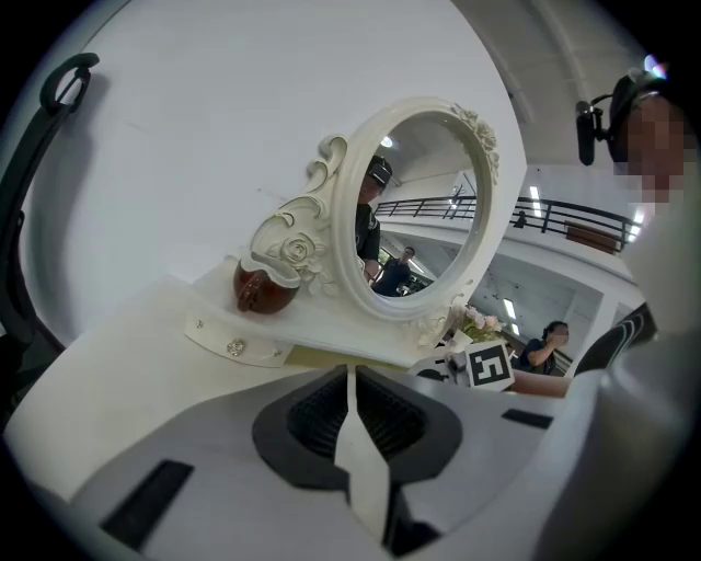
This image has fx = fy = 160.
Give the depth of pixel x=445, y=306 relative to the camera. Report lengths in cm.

That's 53.1 centimetres.

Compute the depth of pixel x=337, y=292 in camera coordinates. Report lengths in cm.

That's 37.4 centimetres.

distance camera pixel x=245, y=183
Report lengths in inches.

Its depth is about 10.3 inches.

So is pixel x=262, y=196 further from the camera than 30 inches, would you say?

no

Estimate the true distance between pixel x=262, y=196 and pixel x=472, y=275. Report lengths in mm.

Somewhere around 679 millimetres.

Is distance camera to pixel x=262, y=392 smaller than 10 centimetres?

yes

